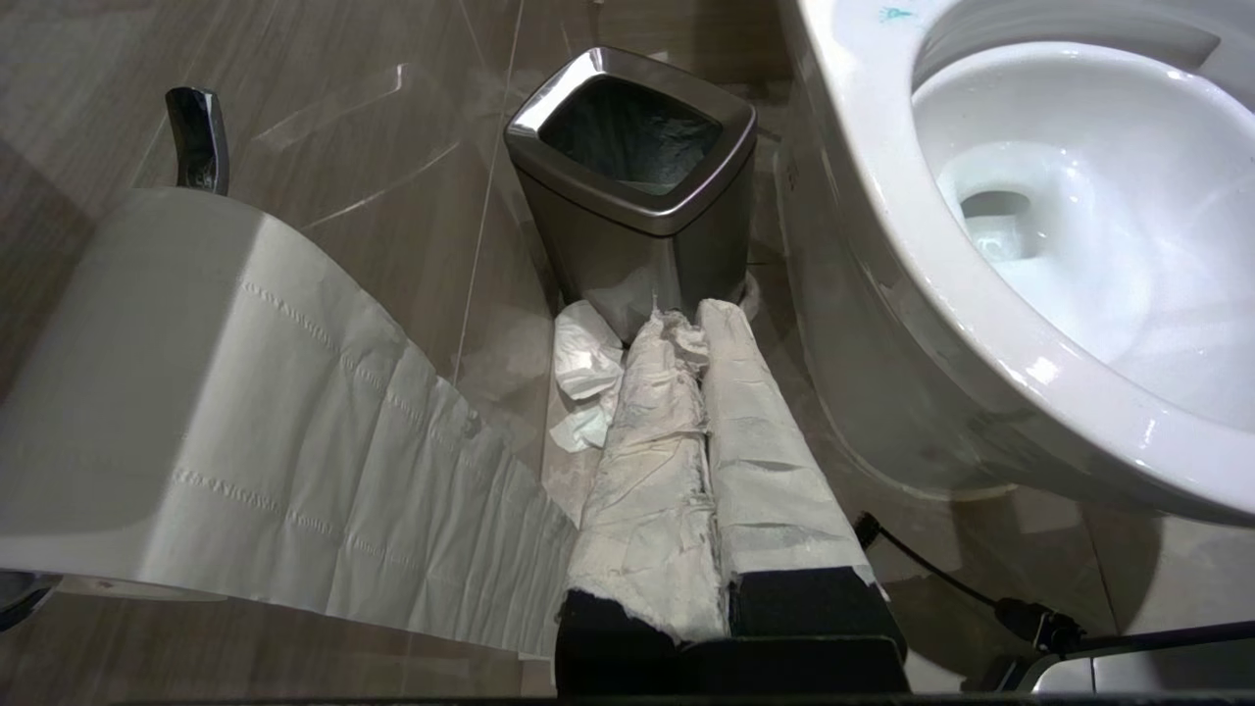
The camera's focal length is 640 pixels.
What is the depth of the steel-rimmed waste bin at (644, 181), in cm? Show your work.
Physical size ≈ 24.2 cm
Endpoints: (536, 222), (755, 141)
Size in the image = √((755 − 536)² + (222 − 141)²) = 233 px
Depth = focal length × physical size / size in the image = 640 × 24.2 / 233 = 66.5 cm
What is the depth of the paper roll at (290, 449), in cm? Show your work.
Physical size ≈ 10.3 cm
Endpoints: (266, 601), (323, 253)
Size in the image = √((323 − 266)² + (601 − 253)²) = 353 px
Depth = focal length × physical size / size in the image = 640 × 10.3 / 353 = 18.7 cm
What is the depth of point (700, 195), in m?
0.583
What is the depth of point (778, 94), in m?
1.064
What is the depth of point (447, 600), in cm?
29.7
